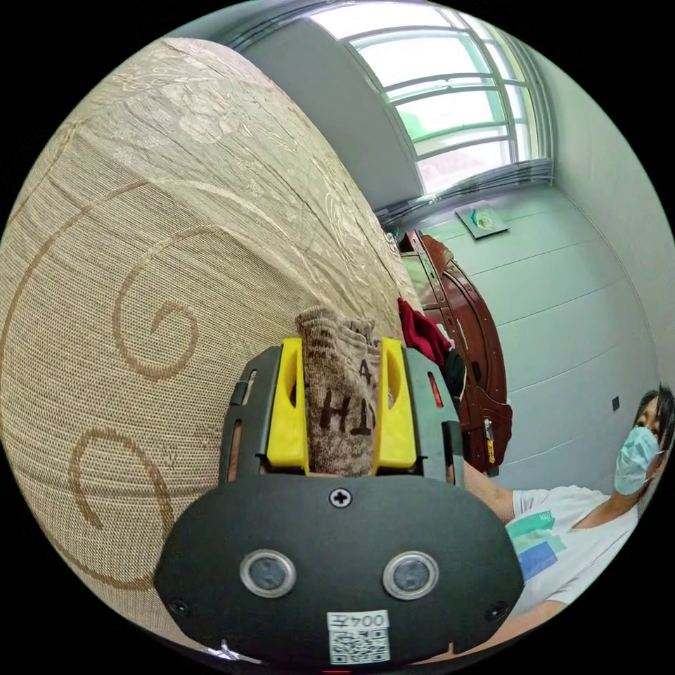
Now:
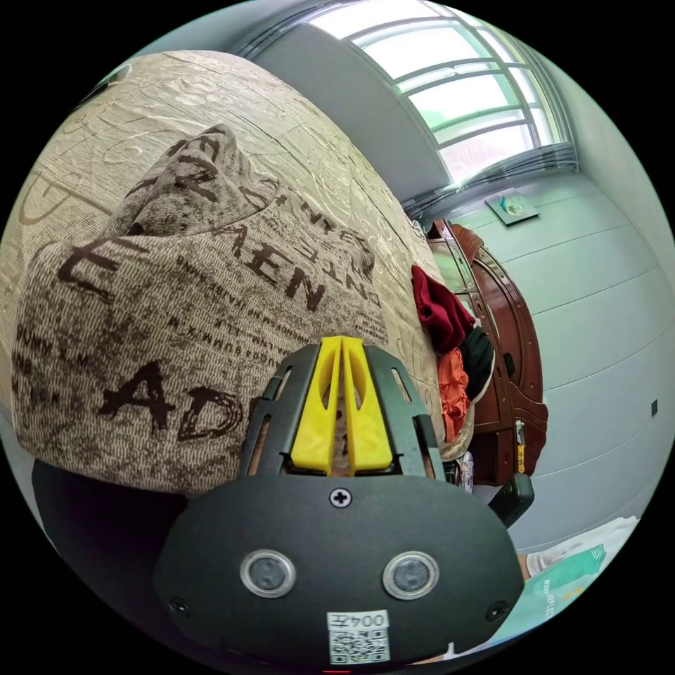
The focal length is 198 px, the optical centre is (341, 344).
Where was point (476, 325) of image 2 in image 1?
[451, 348]
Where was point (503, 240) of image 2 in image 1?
[472, 254]
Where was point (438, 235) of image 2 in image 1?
[410, 248]
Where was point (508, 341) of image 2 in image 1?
[475, 351]
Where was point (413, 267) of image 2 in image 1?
[400, 300]
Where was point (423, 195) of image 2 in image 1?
[396, 205]
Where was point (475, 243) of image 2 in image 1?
[445, 256]
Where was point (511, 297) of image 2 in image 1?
[478, 310]
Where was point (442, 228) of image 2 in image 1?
[414, 240]
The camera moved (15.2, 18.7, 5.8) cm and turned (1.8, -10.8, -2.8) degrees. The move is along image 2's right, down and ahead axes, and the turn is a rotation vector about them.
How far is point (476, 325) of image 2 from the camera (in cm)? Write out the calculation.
In image 1: (451, 348)
Lens distortion: too large to triangulate
Estimated depth ≈ 88.2 cm
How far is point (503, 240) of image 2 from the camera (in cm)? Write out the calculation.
In image 1: (472, 254)
Lens distortion: too large to triangulate
Estimated depth ≈ 148.4 cm
